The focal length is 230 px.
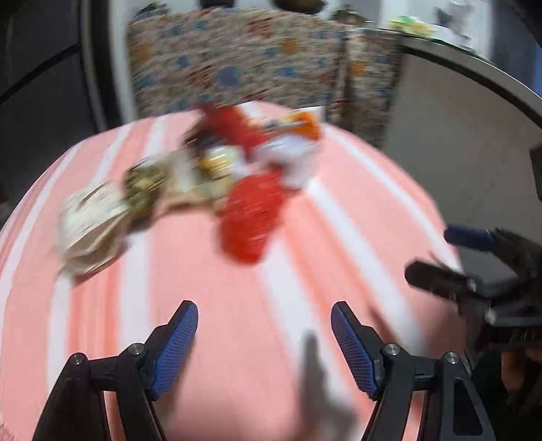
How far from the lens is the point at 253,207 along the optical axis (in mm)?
163

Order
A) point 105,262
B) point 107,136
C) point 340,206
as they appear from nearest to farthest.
point 105,262 → point 340,206 → point 107,136

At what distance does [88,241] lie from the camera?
0.13 m

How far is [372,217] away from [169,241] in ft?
0.65

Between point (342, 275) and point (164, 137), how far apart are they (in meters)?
0.34

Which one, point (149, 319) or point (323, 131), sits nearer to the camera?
point (149, 319)

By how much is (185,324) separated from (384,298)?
0.14 metres

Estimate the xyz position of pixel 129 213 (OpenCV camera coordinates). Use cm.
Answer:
(-11.4, -0.8, 15.8)

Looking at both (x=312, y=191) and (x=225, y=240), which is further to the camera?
(x=312, y=191)

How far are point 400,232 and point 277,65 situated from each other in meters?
0.93

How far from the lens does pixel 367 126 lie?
895 mm

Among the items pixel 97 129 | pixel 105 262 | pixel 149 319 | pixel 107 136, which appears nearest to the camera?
pixel 149 319

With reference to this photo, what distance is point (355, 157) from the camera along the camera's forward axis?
312 mm

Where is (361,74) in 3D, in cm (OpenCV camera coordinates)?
(39.9, -65.7, 79.7)

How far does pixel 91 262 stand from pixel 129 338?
0.07 meters

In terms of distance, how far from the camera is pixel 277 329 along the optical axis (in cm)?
13.1

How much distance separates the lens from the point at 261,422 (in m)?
0.09

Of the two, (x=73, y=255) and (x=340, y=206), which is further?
(x=340, y=206)

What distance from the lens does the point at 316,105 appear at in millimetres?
1027

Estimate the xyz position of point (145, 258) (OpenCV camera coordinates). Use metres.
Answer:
(-0.103, 0.029, 0.163)

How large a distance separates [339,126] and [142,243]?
43.80 inches

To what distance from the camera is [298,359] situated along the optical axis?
4.61 inches

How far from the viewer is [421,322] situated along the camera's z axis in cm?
13.6
